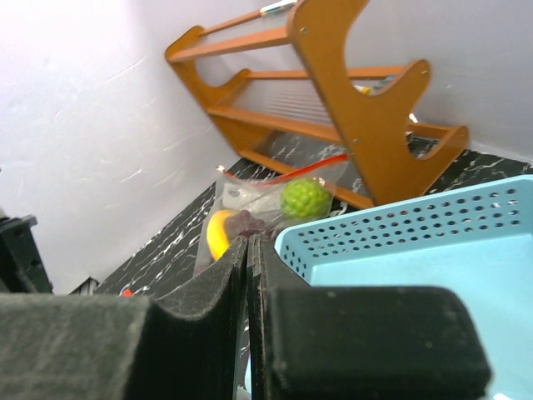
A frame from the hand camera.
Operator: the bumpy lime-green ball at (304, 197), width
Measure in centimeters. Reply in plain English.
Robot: The physical width of the bumpy lime-green ball at (304, 197) comes out to 7.8 centimeters.
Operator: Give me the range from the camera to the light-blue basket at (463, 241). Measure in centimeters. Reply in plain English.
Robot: Measured from the camera, the light-blue basket at (463, 241) is 38.4 centimeters away.
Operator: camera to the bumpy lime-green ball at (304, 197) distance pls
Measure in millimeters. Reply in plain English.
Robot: The camera sees the bumpy lime-green ball at (304, 197) at a depth of 497 millimeters.
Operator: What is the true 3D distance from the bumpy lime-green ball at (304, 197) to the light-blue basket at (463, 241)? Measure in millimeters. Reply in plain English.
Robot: Measured point to point, the bumpy lime-green ball at (304, 197) and the light-blue basket at (463, 241) are 215 millimeters apart.
